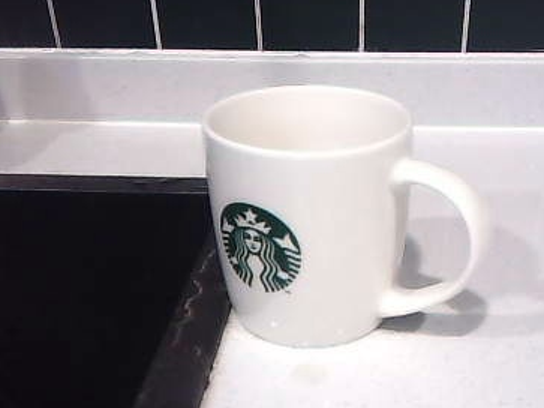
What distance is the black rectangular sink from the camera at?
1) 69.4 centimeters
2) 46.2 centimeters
2)
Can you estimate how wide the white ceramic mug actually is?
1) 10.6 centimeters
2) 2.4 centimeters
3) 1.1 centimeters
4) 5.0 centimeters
1)
